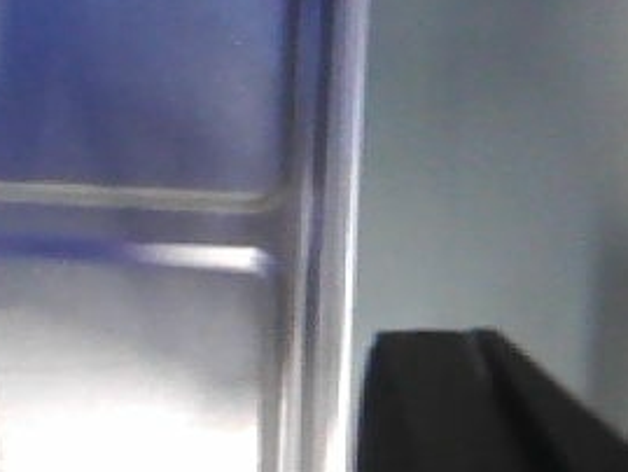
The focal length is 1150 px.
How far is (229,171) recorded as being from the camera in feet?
0.462

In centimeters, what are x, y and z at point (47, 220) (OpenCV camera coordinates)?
(-3.3, -0.2, 14.2)

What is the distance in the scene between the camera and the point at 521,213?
15.5cm

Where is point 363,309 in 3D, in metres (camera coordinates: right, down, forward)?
(0.006, 0.009, 0.155)

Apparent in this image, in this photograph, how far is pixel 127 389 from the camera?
14.7cm

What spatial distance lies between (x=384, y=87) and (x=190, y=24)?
27 millimetres

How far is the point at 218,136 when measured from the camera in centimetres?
13.9

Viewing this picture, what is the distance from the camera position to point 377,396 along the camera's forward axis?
0.109 m

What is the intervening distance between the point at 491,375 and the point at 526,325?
0.173 ft

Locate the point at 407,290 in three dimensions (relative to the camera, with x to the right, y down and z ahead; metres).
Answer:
(0.012, 0.007, 0.155)

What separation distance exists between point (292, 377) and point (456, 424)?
0.156ft

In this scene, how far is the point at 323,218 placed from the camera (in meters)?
0.141

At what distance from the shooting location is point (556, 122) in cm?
15.2

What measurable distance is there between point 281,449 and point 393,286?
0.025m

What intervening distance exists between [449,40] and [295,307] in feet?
0.127

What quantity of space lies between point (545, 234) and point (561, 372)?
19 mm

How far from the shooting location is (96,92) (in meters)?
0.138

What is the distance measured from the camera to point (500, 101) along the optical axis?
0.151 meters
